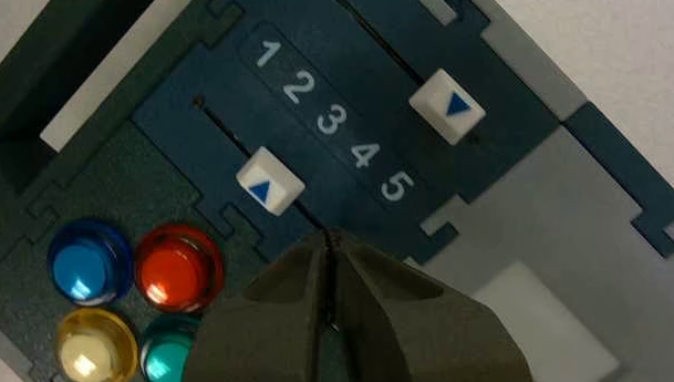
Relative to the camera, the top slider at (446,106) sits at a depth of 13.3 centimetres.
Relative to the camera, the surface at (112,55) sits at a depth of 23.7 centimetres.
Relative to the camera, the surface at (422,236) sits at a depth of 15.8 centimetres.
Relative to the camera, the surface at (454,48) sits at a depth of 14.4 centimetres.
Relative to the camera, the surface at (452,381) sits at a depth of 7.3 centimetres.
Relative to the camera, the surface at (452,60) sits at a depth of 14.5 centimetres.
